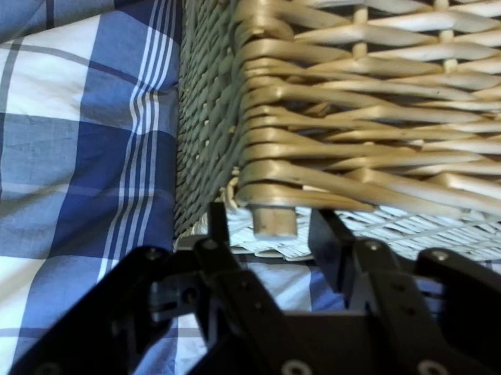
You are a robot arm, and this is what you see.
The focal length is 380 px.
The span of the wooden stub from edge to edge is 12 millimeters.
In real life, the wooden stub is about 18 millimeters long.
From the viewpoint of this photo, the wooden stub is 154 millimeters away.
